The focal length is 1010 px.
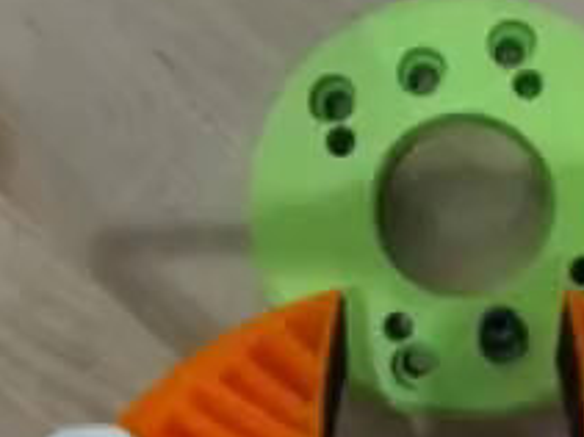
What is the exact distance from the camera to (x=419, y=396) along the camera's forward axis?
20.6cm

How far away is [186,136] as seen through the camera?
23.8 cm

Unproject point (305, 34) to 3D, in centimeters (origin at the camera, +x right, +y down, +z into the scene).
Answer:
(0.4, -4.1, 23.5)

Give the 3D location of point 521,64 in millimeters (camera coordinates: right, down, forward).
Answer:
(48, -32, 208)

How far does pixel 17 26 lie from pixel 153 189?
4.8cm

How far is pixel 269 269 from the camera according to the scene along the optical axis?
0.21m

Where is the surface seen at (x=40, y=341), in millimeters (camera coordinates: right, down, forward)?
(-57, 29, 240)

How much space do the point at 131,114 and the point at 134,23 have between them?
21 millimetres

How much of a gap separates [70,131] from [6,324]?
0.05 metres

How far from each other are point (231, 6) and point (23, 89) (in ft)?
0.17

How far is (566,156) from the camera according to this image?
0.20 metres

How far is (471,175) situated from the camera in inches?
8.87

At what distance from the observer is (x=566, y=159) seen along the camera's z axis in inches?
8.04

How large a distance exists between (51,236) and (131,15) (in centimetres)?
5.4

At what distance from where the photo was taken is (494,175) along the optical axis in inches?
8.84

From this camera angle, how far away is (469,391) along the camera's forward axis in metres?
0.20

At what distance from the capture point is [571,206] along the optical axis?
0.20m
